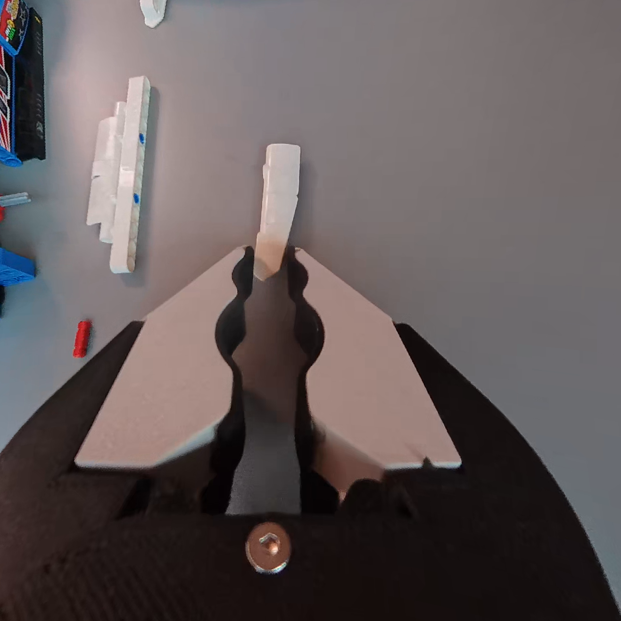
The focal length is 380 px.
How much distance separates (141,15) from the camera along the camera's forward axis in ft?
0.626

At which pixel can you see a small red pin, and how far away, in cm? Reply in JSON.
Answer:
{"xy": [82, 338], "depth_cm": 15.3}

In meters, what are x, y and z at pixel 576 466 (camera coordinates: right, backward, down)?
(0.087, -0.140, 0.051)

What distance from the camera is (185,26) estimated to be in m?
0.188

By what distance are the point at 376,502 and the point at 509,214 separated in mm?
136

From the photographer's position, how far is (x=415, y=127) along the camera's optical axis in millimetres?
168

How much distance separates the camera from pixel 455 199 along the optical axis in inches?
6.33

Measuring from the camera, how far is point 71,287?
162 mm

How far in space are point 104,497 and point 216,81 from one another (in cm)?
19.0

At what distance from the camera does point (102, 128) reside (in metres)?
0.172

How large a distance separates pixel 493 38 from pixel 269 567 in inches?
8.57

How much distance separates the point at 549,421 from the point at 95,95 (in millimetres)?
250

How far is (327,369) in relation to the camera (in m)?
0.085

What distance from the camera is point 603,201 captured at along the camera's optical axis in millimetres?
157

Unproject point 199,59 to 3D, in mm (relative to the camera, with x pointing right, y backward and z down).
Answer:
(-58, -183, -130)
